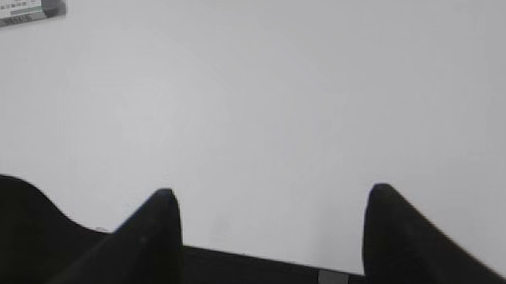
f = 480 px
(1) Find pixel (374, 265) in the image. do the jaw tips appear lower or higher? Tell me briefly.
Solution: The jaw tips are higher in the image.
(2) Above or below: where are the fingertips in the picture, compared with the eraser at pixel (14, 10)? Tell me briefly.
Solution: In the picture, the fingertips are below the eraser at pixel (14, 10).
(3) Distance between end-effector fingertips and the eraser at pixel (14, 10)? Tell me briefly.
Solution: The eraser at pixel (14, 10) sits 29.5 cm from the gripper's fingertips.
